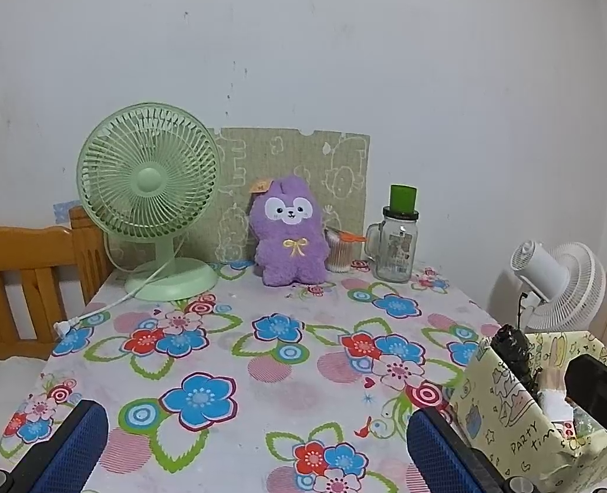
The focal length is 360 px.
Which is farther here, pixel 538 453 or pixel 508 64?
pixel 508 64

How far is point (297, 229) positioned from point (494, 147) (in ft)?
1.911

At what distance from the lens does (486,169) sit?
833 millimetres

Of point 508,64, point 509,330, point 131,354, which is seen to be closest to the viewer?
point 509,330

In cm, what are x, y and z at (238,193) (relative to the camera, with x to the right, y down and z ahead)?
(-13.2, -11.0, 73.3)

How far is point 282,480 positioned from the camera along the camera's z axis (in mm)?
258

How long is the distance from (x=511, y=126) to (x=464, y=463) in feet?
3.215

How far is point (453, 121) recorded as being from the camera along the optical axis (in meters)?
0.781

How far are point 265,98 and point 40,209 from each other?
1.754 feet

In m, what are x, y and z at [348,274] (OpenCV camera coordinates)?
(0.093, 0.056, 0.730)

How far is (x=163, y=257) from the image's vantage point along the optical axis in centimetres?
60.8

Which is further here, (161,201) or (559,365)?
(161,201)

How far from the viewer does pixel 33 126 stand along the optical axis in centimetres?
58.0

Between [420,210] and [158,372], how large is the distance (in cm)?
67.4

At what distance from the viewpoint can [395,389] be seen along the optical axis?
387mm

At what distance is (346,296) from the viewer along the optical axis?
2.054 ft

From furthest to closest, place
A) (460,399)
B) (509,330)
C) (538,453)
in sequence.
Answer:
(460,399)
(509,330)
(538,453)

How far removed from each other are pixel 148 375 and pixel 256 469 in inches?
7.26

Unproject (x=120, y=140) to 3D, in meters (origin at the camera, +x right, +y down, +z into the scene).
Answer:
(-0.250, -0.159, 0.450)

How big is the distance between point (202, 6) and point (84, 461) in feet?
2.554

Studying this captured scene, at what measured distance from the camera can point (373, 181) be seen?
2.583 ft

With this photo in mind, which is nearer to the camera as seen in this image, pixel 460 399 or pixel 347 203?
pixel 460 399

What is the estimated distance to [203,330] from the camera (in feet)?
1.602
